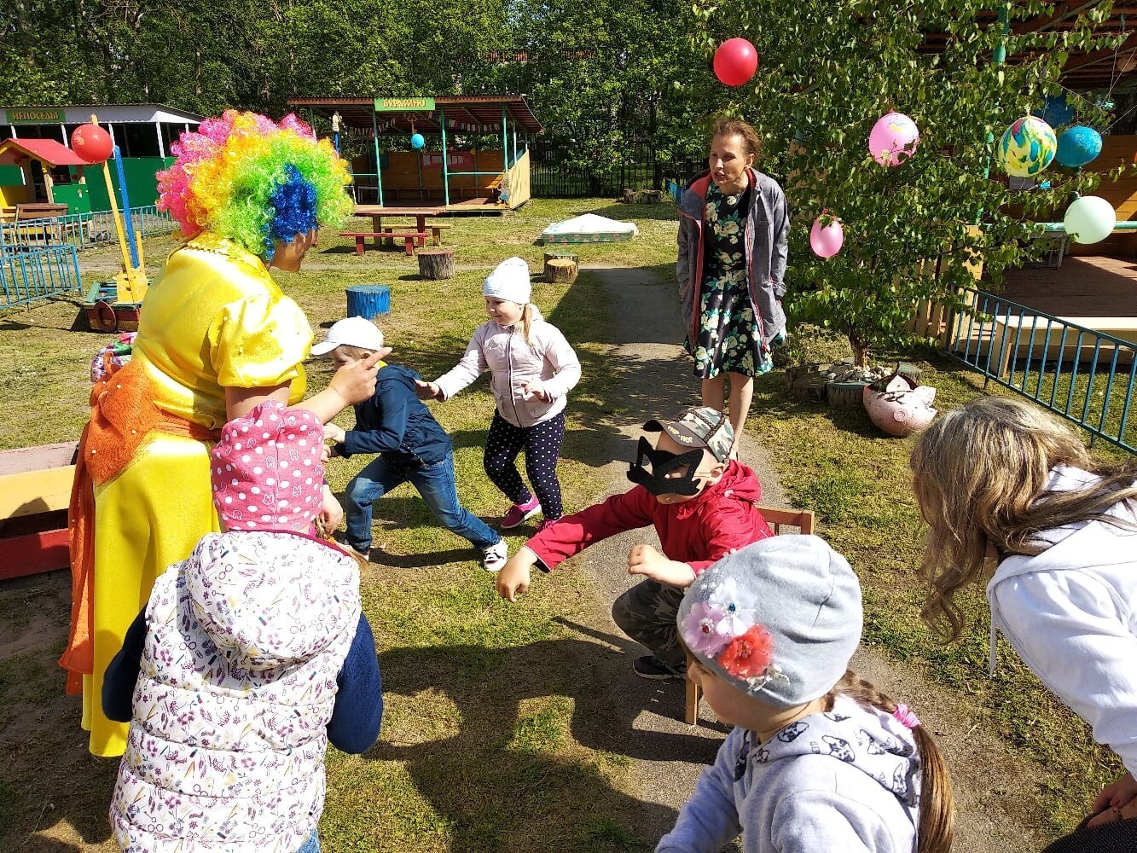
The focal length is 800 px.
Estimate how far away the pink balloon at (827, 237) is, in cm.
587.9
